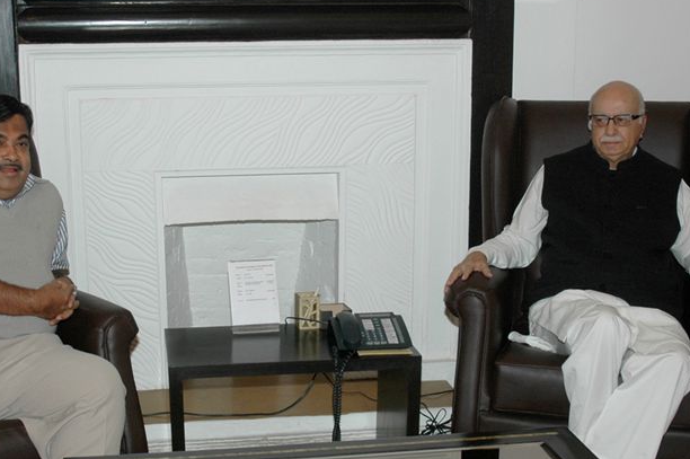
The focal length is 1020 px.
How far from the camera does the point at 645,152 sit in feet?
10.7

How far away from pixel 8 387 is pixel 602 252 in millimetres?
1759

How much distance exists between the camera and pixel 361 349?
2.97 metres

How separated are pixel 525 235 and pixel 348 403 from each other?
953 millimetres

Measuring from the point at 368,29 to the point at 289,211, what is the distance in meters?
0.70

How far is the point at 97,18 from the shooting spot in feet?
11.1

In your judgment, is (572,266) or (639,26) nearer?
(572,266)

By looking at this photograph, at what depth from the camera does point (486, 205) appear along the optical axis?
339cm

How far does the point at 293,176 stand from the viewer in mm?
3705

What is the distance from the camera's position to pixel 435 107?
3.70 metres

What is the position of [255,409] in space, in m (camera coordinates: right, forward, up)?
(-0.33, 3.69, -0.66)

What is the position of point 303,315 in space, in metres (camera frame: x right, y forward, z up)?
(-0.13, 3.20, -0.27)

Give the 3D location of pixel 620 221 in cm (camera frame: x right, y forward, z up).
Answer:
(83, 313, 2)

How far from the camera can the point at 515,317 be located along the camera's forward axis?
3.27 m

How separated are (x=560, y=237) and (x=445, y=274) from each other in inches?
29.3

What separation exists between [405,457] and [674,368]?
0.91 meters

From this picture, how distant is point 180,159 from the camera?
3.57m

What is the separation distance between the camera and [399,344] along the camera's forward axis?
3018 millimetres

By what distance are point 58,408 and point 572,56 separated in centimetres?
238
